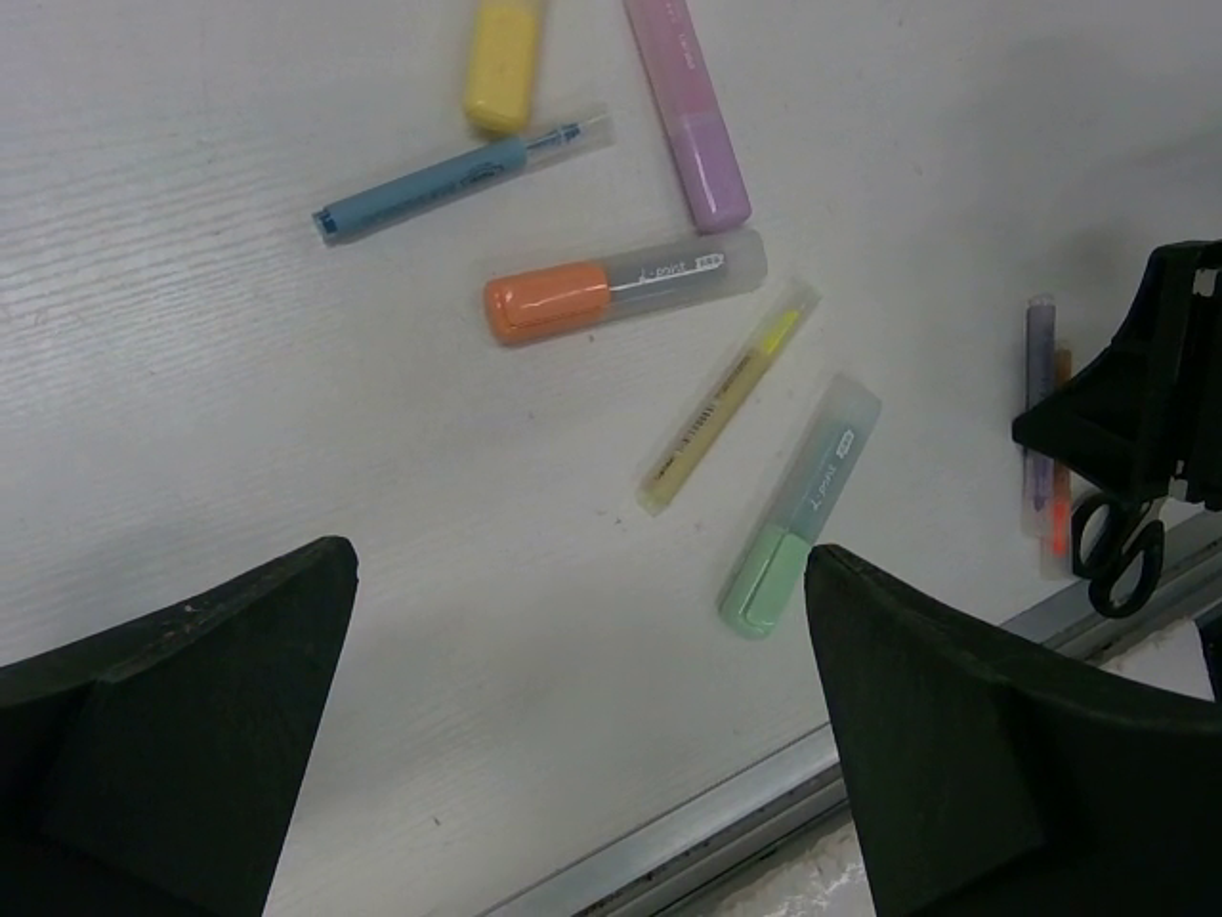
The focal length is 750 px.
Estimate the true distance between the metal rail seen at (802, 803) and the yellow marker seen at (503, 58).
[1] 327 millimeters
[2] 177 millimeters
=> [1]
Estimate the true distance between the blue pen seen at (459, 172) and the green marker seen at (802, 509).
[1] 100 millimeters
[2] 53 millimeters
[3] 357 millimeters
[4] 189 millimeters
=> [4]
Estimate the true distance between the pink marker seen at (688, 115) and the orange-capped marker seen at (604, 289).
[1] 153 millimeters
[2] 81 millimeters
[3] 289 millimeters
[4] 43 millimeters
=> [2]
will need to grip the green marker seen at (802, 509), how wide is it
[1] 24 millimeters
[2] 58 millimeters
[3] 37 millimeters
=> [1]
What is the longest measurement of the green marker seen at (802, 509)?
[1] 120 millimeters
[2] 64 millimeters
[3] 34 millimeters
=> [1]
